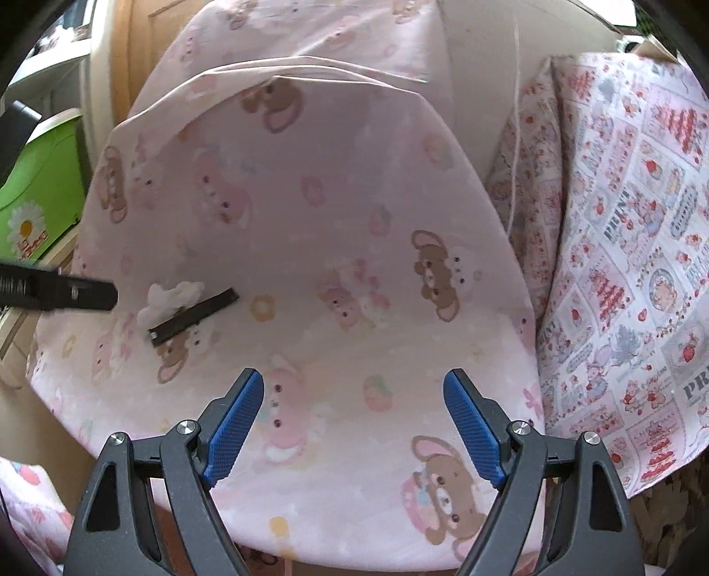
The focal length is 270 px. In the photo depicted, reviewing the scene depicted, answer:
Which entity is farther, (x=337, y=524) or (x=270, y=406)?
(x=270, y=406)

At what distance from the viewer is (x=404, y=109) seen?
0.561 ft

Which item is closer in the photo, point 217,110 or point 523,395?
point 217,110

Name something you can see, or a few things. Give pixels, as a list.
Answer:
- strawberry-print white cloth (620,266)

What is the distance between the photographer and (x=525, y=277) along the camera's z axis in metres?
0.296

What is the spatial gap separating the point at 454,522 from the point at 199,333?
0.835ft

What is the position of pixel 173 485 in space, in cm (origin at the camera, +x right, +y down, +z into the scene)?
(-4.5, 4.6, 4.4)

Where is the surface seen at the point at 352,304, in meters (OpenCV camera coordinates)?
(-0.003, 0.005, 0.255)

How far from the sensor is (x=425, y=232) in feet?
0.790

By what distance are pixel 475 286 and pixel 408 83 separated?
22.3cm

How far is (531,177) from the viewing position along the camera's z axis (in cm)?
27.2

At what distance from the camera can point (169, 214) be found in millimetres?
220

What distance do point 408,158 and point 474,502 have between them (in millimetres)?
259

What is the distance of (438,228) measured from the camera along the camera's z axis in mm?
236

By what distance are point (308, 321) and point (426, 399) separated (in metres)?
0.120

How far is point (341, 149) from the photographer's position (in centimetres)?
17.8

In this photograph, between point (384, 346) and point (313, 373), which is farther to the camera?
point (384, 346)

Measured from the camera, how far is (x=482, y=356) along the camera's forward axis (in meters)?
0.220
